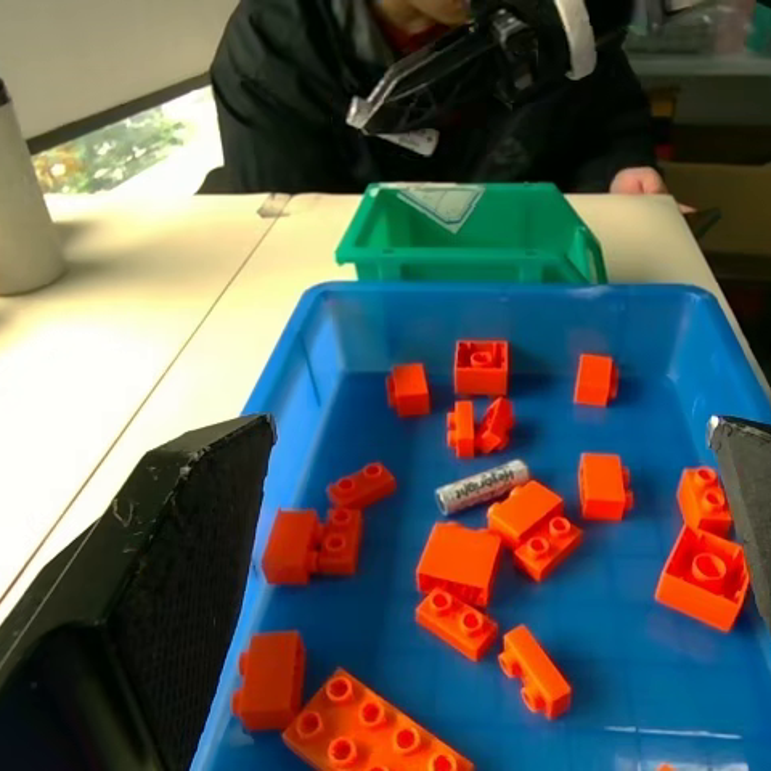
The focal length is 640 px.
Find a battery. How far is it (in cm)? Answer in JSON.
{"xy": [493, 482], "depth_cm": 29.1}
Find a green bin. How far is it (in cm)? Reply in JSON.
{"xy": [412, 232], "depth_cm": 47.7}
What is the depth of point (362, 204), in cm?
41.5
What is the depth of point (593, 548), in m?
0.274
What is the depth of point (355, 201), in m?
0.660
